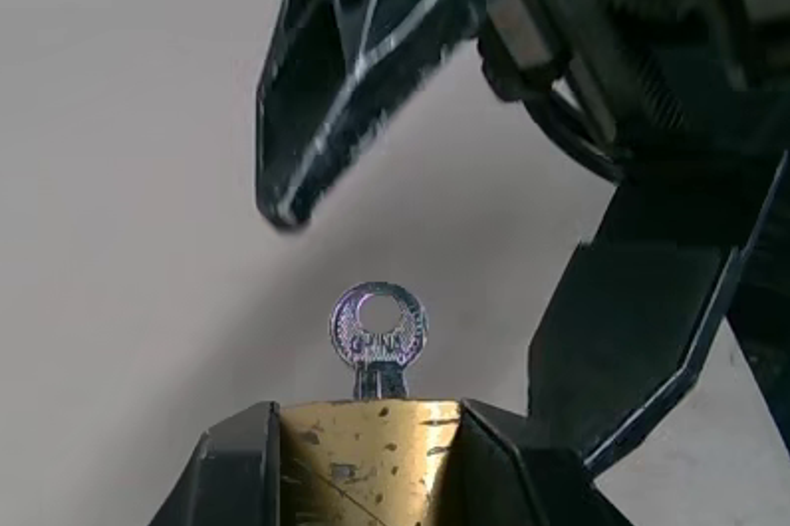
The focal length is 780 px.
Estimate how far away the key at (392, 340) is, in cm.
11.7
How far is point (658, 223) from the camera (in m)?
0.139
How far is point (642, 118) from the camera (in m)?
0.137
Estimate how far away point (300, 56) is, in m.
0.079
